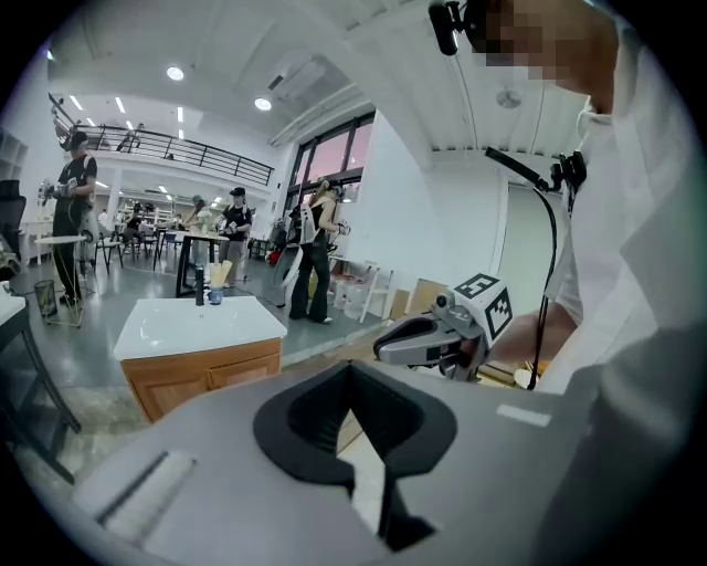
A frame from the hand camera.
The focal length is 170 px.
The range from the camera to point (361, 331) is 1.98 metres.
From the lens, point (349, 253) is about 3.14 metres away.
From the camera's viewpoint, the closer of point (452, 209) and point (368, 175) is point (452, 209).
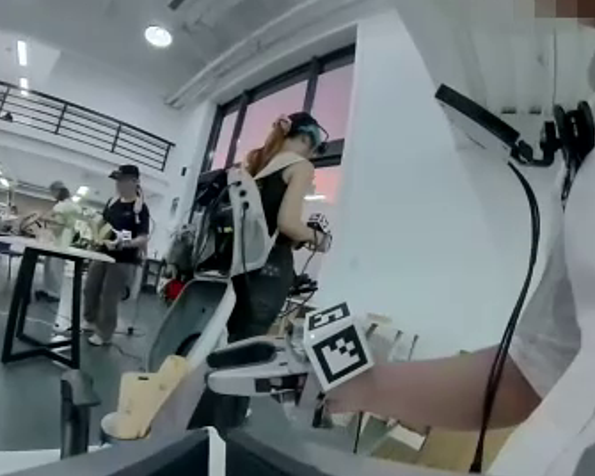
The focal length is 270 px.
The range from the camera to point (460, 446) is 1.61 metres.
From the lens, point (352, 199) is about 2.91 metres away.
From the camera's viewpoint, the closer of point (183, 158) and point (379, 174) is point (379, 174).
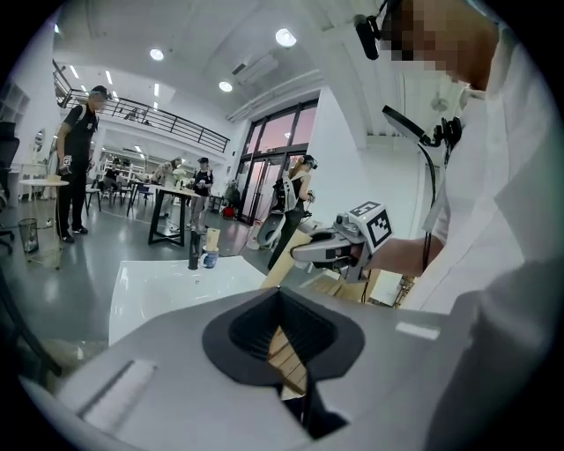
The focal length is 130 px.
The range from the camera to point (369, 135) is 2.05 metres.
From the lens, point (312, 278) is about 1.85 metres away.
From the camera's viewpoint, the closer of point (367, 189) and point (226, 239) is point (367, 189).
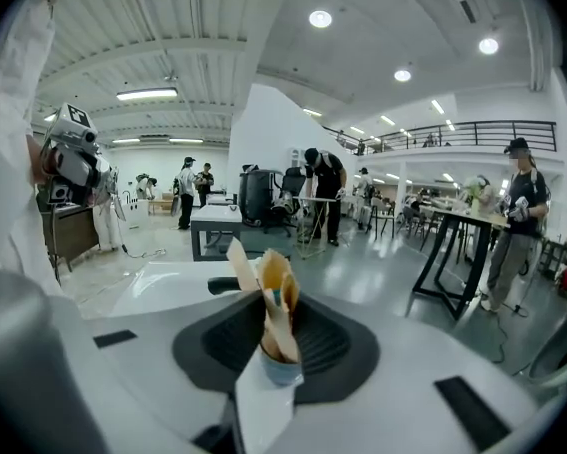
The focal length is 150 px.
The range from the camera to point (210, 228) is 1.14 metres.
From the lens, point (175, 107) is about 2.28 metres away.
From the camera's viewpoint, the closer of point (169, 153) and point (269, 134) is point (269, 134).
